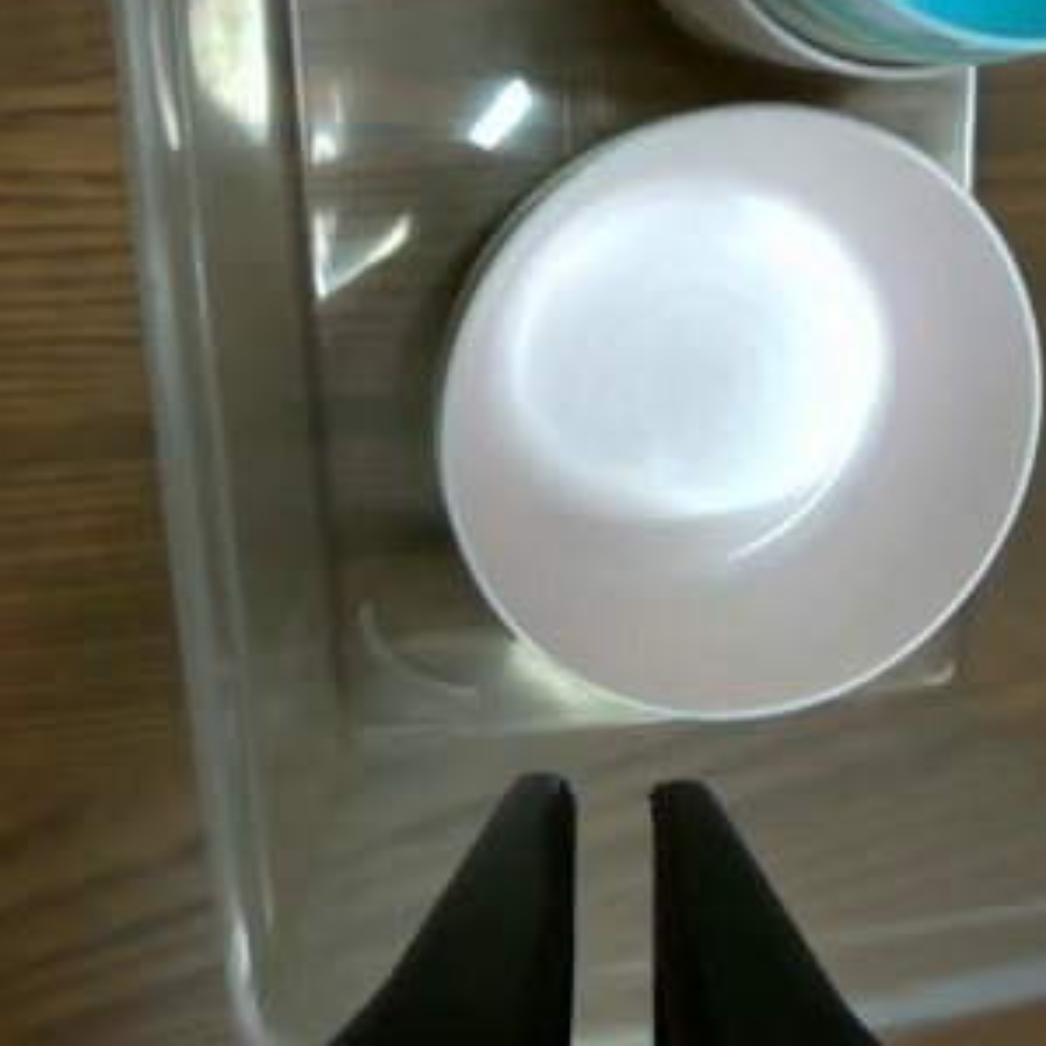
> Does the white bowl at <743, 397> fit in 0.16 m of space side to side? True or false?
True.
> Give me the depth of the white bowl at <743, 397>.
0.256 m.
